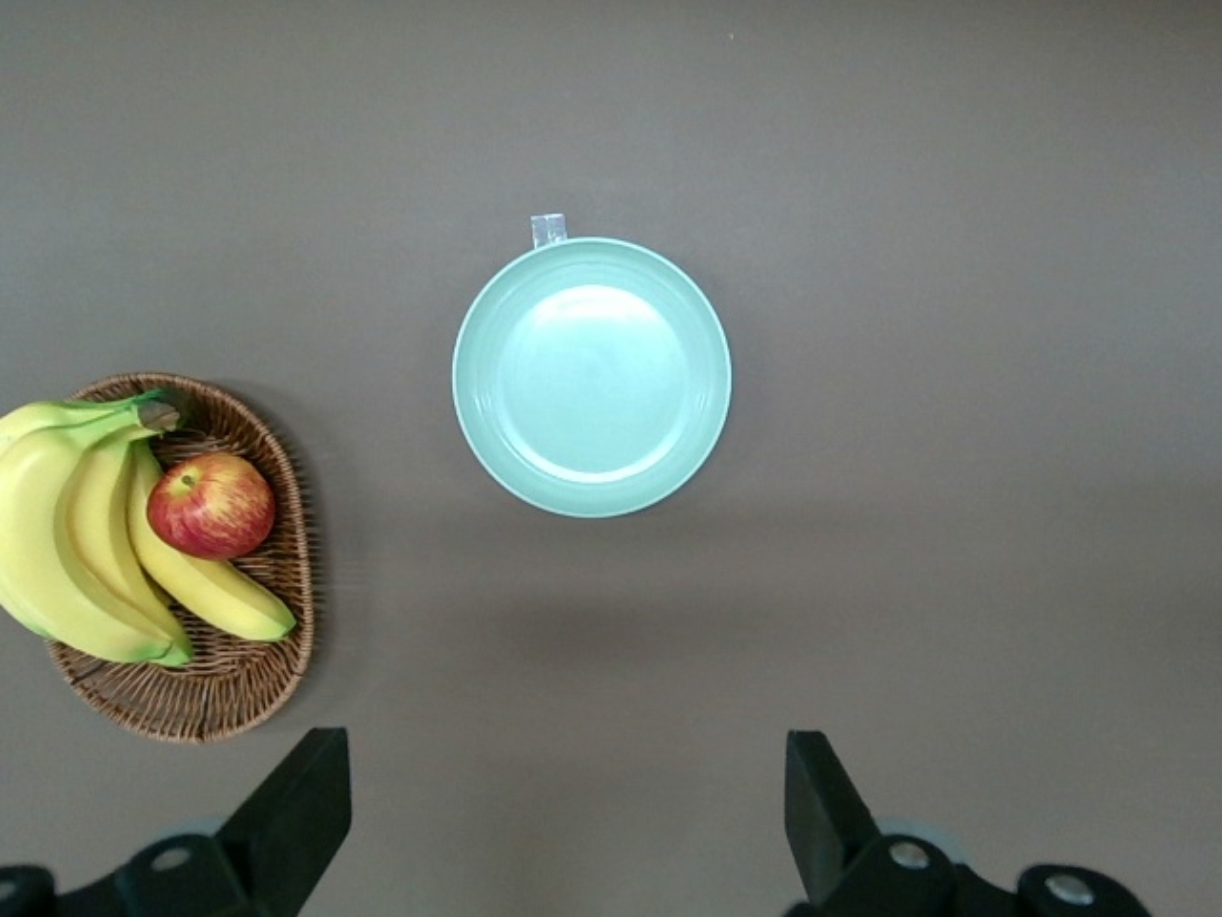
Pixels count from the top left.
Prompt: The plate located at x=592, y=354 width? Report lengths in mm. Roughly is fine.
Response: approximately 197 mm

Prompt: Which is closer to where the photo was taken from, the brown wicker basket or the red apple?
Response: the red apple

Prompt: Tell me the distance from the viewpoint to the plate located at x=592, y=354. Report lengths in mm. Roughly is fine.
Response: approximately 541 mm

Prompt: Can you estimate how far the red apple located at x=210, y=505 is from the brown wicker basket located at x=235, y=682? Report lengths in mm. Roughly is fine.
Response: approximately 163 mm

